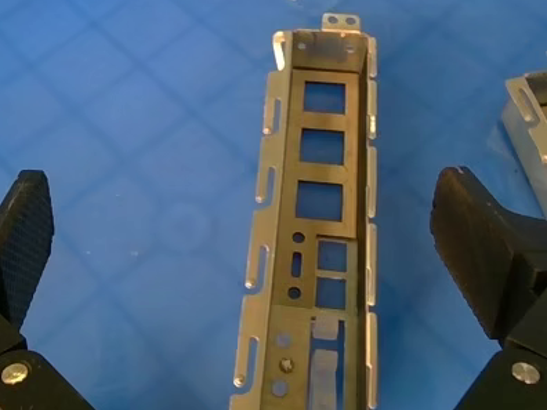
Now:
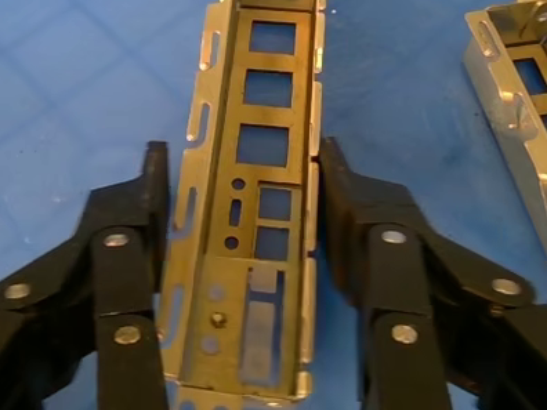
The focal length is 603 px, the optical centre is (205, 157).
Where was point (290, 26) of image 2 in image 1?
[340, 87]
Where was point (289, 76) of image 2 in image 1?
[341, 135]
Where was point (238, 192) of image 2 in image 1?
[298, 245]
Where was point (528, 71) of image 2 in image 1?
out of view
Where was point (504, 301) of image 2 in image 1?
on the gripper
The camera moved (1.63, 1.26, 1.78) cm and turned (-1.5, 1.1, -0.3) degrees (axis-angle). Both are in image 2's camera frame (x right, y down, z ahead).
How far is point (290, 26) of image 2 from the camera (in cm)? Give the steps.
Match in image 1: (340, 87)
Lens distortion: small
With the camera's turn undone = (340, 87) rotated by (1.5, -1.1, 0.3) degrees = (329, 72)
Disparity in y = 72 - 26 = 46 px
Pixels from centre = 72 - 157 = -85 px
Depth = (focal length * move down - pixels from centre * move ahead) / disparity = (603 * 1.26 - (-85) * 1.78) / 46 = (759.78 - (-151.3)) / 46 = 911.08 / 46 = 19.8 cm
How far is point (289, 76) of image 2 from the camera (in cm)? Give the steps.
Match in image 1: (341, 135)
Lens distortion: small
With the camera's turn undone = (341, 135) rotated by (1.5, -1.1, 0.3) degrees = (329, 120)
Disparity in y = 120 - 76 = 44 px
Pixels from centre = 120 - 157 = -37 px
Depth = (focal length * move down - pixels from centre * move ahead) / disparity = (603 * 1.26 - (-37) * 1.78) / 44 = (759.78 - (-65.86)) / 44 = 825.64 / 44 = 18.8 cm
